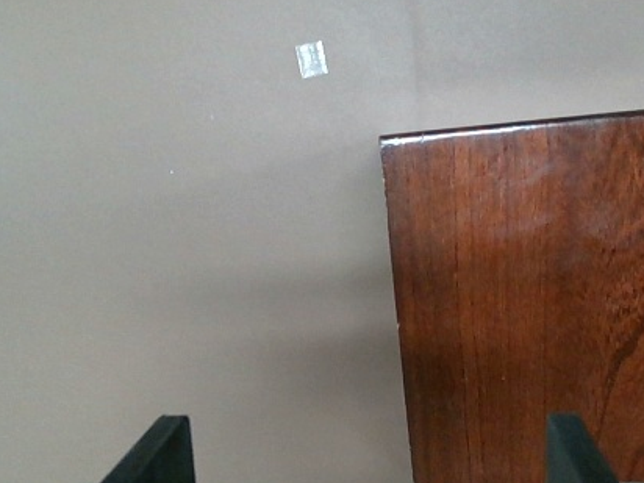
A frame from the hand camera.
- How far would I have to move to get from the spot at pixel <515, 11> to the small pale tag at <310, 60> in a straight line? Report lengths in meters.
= 0.186
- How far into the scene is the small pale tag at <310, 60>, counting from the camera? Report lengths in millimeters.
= 545
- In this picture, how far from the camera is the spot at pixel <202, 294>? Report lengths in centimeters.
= 59.3
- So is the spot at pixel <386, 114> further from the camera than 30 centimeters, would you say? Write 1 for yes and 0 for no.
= 1
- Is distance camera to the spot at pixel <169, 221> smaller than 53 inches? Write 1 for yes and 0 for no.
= 1
